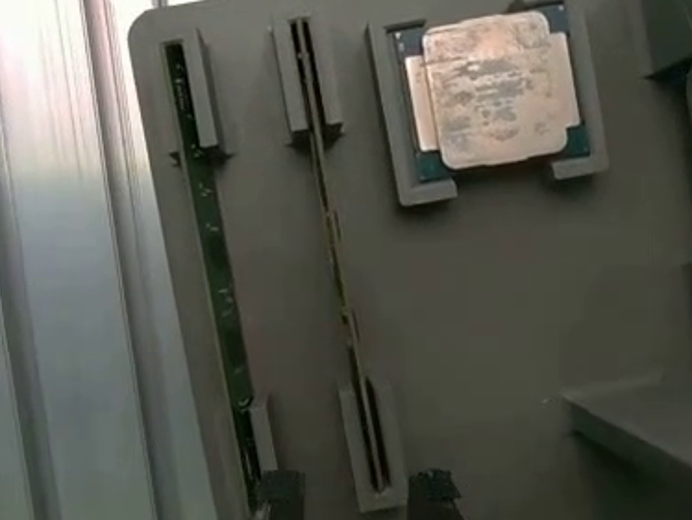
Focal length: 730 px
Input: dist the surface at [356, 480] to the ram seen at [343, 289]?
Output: ~5.6 centimeters
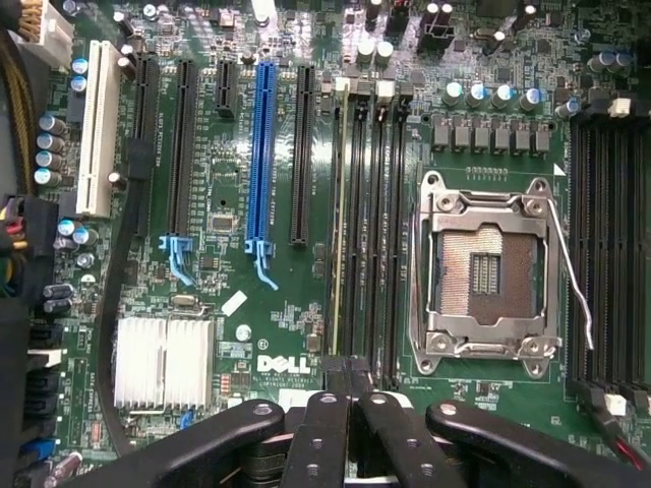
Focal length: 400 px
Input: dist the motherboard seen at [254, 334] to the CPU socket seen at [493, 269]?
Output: ~12.6 centimeters
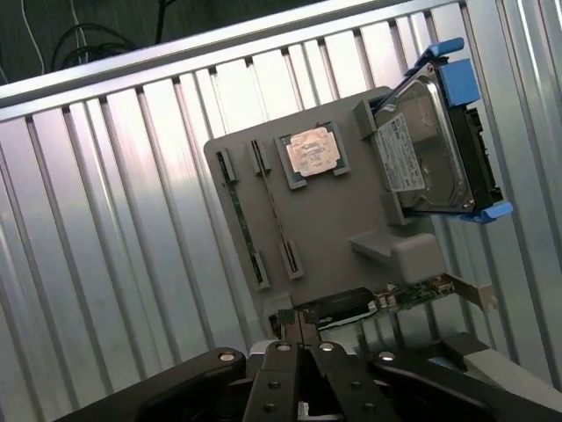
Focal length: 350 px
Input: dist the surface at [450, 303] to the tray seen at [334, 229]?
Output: ~15.5 centimeters
